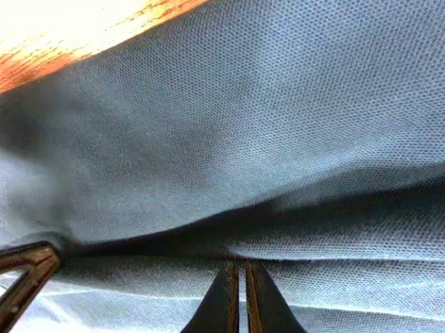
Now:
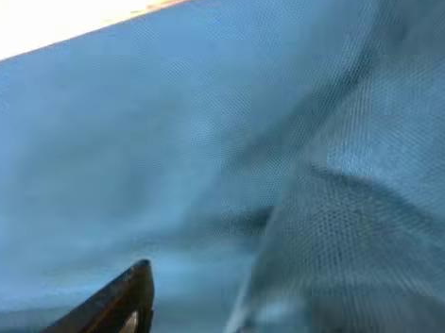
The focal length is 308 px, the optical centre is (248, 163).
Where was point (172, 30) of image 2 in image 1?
out of view
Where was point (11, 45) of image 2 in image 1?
out of view
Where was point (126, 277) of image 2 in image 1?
on the gripper
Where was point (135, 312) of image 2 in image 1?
on the gripper
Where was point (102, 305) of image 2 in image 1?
on the gripper
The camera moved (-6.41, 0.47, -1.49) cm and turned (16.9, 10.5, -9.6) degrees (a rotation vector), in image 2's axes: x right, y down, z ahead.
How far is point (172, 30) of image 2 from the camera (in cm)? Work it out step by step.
Same point in image 1: out of view, so can't triangulate
Estimated depth ≈ 13.3 cm
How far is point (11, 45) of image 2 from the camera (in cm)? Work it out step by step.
Same point in image 1: out of view, so can't triangulate
Estimated depth ≈ 14.9 cm
